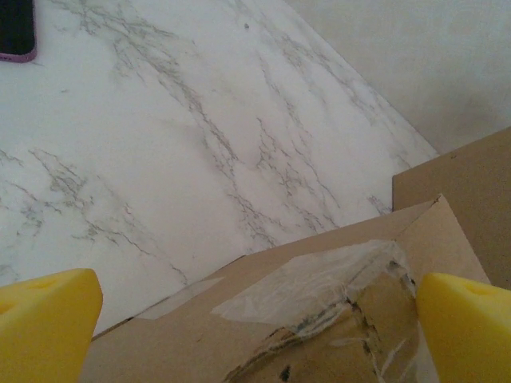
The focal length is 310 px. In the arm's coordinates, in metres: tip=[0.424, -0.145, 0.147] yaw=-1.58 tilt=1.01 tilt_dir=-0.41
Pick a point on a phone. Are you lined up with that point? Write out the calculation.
Phone: pixel (18, 48)
Spot straight below the gripper: (147, 299)
Gap right in the picture ≈ -0.106 m
Gap up in the picture ≈ 0.153 m
Picture right, in the arm's axes = (cos(yaw), sin(yaw)) = (cos(-1.58), sin(-1.58)) = (-0.009, -1.000)
Picture up, in the arm's axes = (-sin(yaw), cos(yaw)) = (1.000, -0.009)
Move = gap right × picture right + gap up × picture up = -0.106 × (-0.009, -1.000) + 0.153 × (1.000, -0.009) = (0.154, 0.105) m
Goal = tip + move = (0.424, -0.145) + (0.154, 0.105) = (0.578, -0.040) m
Distance to move = √(0.154² + 0.105²) = 0.186 m
Lined up (within 0.02 m)? 0.186 ≥ 0.02, so no
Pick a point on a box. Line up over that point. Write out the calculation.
Box: pixel (188, 343)
Spot straight below the gripper: (147, 299)
Gap right in the picture ≈ -0.011 m (as if seen from straight overhead; perspective puts the point's pixel right of the landing spot)
Gap up in the picture ≈ -0.017 m
Picture right, in the arm's axes = (cos(yaw), sin(yaw)) = (cos(-1.58), sin(-1.58)) = (-0.009, -1.000)
Picture up, in the arm's axes = (-sin(yaw), cos(yaw)) = (1.000, -0.009)
Move = gap right × picture right + gap up × picture up = -0.011 × (-0.009, -1.000) + (-0.017) × (1.000, -0.009) = (-0.017, 0.011) m
Goal = tip + move = (0.424, -0.145) + (-0.017, 0.011) = (0.407, -0.134) m
Distance to move = √((-0.017)² + 0.011²) = 0.02025 m
Lined up before the move (within 0.02 m)? 0.02025 ≥ 0.02, so no
